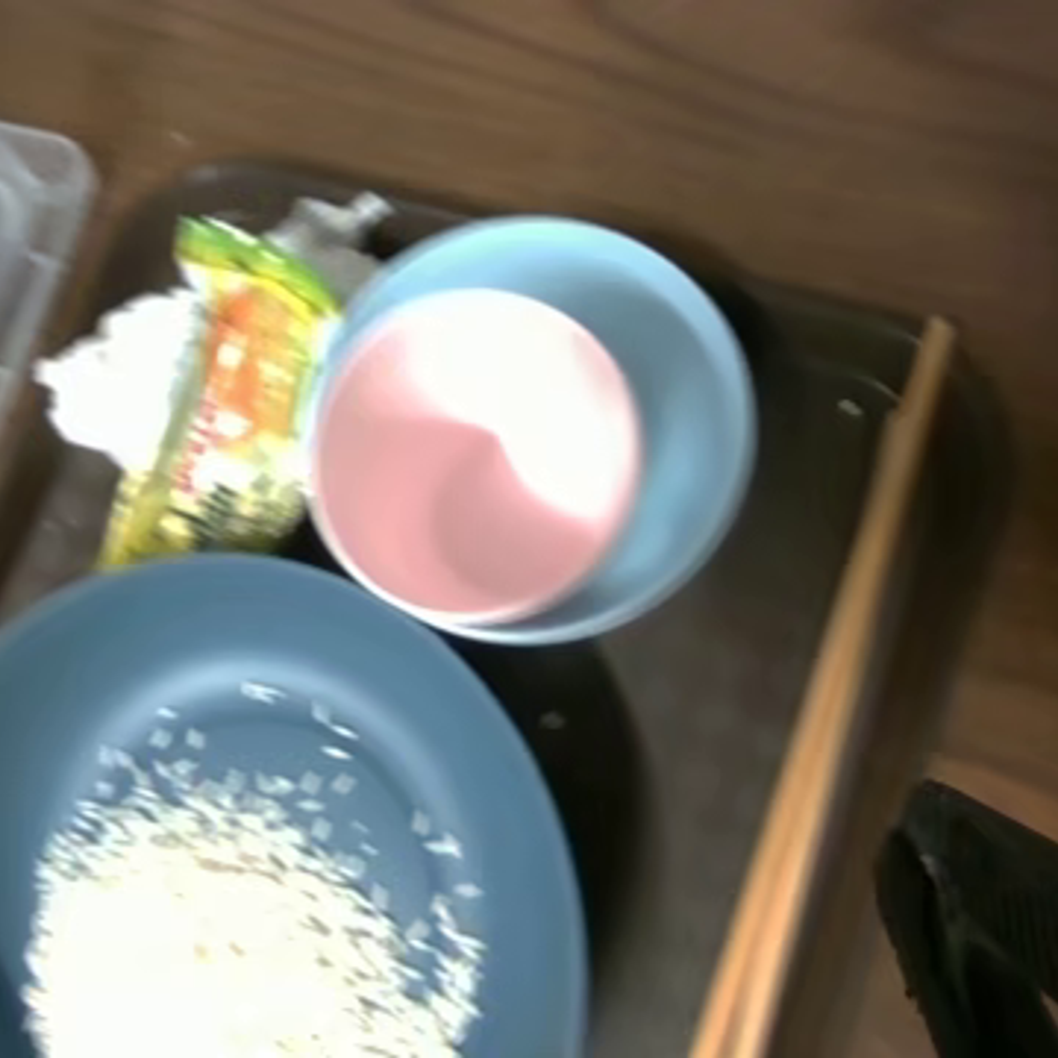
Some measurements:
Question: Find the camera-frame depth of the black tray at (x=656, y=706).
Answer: 278 mm

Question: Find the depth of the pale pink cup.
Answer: 228 mm

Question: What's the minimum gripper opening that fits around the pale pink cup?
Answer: 75 mm

